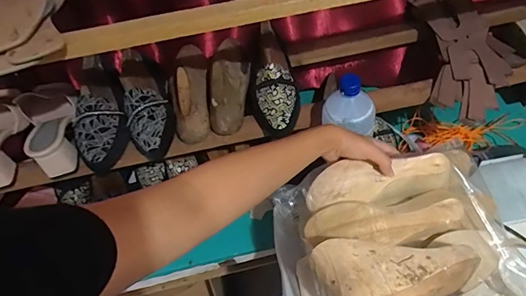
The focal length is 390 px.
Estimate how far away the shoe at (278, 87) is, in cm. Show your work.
Edges: (261, 23), (288, 134)
Physical size across the view ≈ 20.5 cm
Size in pixels = √((288 - 261)² + (134 - 23)²) = 114 px
Distance from the camera = focal length · physical size / size in pixels = 390 · 20.5 / 114 = 70.1 cm
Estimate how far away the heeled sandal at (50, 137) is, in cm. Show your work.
Edges: (42, 86), (59, 177)
Physical size across the view ≈ 15.9 cm
Size in pixels = √((59 - 42)² + (177 - 86)²) = 93 px
Distance from the camera = focal length · physical size / size in pixels = 390 · 15.9 / 93 = 66.7 cm
